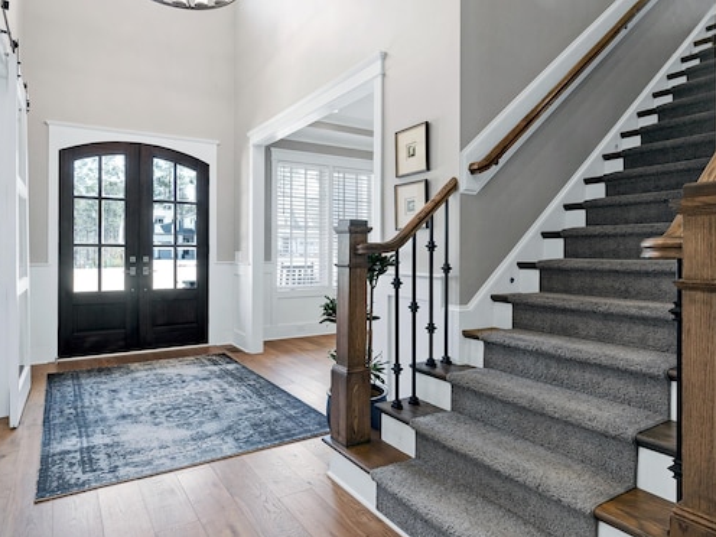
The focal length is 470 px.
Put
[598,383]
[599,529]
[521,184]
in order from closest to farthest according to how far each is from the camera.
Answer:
[599,529], [598,383], [521,184]

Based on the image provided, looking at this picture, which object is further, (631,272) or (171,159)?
(171,159)

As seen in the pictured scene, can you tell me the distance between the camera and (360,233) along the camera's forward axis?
8.09 feet

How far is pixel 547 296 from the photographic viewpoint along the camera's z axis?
2.70 metres

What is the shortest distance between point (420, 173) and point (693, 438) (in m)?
2.02

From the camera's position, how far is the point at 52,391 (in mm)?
3857

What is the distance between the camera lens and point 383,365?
316cm

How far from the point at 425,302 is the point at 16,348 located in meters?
2.75

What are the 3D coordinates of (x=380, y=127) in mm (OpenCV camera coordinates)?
(149, -957, 3219)

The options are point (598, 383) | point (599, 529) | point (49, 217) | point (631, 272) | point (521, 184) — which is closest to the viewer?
point (599, 529)

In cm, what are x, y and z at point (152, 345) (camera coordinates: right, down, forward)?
(-239, 90, 542)

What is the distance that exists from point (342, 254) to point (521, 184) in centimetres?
129

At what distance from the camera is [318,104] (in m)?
3.97

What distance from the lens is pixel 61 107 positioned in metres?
4.91

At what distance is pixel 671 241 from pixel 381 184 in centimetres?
210

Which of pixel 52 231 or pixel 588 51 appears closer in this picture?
pixel 588 51

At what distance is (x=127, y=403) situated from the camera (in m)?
3.58

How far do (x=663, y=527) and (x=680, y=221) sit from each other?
911mm

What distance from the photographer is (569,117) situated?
3.18m

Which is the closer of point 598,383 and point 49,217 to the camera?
point 598,383

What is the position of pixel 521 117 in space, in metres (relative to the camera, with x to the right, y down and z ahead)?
(0.99, -0.92, 2.92)

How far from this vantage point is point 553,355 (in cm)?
226

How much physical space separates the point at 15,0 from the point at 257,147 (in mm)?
2457
